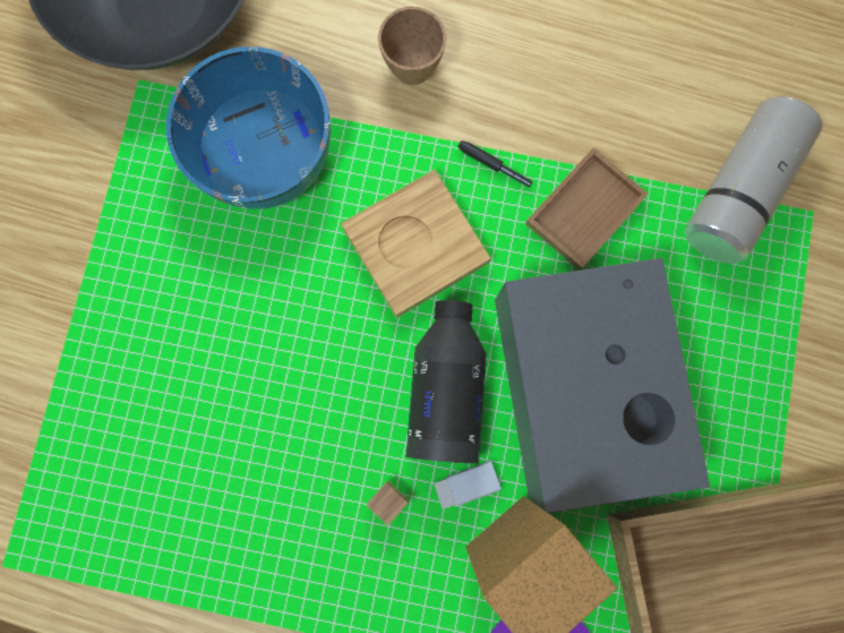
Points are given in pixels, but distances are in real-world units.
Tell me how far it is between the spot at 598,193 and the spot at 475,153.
10.9 cm
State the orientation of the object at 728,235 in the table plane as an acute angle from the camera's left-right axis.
58 deg
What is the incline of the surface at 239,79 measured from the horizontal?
75 deg
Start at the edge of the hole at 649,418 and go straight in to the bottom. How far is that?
4.2 cm
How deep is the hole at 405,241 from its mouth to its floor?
0.6 cm
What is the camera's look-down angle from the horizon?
81 deg
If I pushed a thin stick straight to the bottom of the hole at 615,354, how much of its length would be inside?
1.0 cm
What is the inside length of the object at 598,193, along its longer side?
7.7 cm
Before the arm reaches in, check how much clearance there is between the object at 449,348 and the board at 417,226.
1.0 cm
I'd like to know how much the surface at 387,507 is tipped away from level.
0 deg
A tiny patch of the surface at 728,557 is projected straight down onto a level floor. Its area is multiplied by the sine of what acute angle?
90 deg
